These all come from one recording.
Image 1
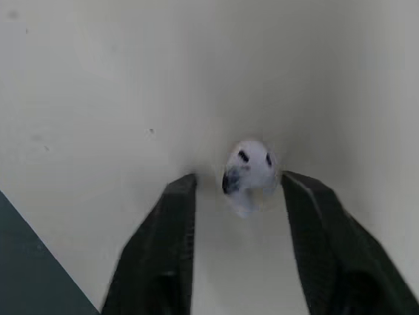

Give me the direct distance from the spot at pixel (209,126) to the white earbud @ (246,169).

Around 18 mm.

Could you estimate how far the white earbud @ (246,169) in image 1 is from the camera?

Its depth is about 92 mm.

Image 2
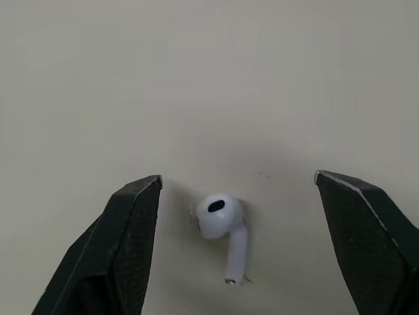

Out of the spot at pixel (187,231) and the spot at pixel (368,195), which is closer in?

Looks like the spot at pixel (368,195).

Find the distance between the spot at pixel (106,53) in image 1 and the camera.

Maybe 85 mm.

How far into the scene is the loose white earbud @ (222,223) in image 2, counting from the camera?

Around 106 mm.

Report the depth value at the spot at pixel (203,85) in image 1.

88 mm, roughly.

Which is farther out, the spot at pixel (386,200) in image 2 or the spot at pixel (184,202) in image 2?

That's the spot at pixel (184,202) in image 2.

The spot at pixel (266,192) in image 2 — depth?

116 mm, roughly.

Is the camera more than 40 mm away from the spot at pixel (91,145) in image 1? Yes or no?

Yes

